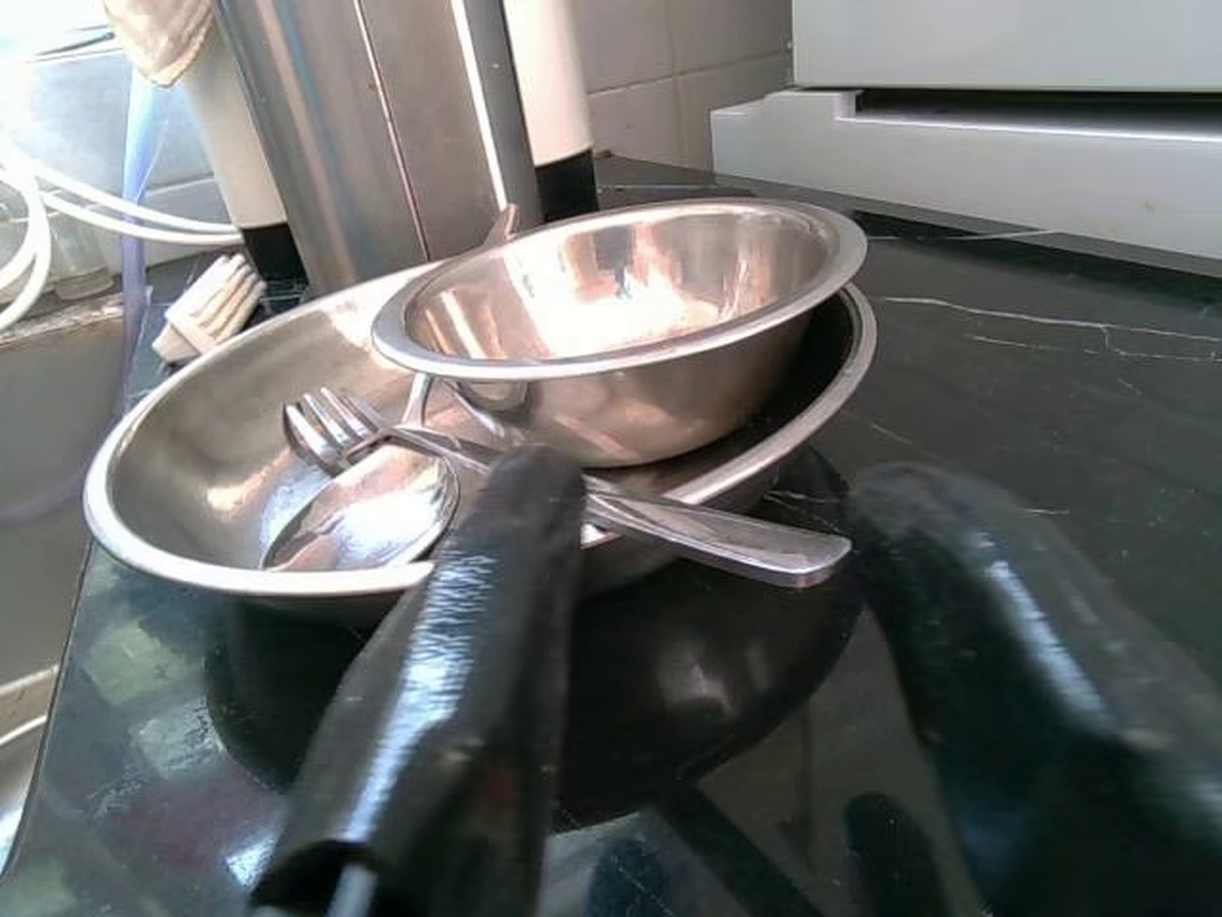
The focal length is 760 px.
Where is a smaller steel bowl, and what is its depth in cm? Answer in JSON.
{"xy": [613, 327], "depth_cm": 22.8}
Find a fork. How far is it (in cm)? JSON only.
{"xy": [342, 430], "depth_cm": 22.2}
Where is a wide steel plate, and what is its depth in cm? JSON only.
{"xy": [153, 478], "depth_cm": 17.9}
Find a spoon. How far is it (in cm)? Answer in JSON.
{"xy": [363, 518], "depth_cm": 18.5}
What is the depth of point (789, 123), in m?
0.483
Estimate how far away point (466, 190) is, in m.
0.327
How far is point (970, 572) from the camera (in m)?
0.070
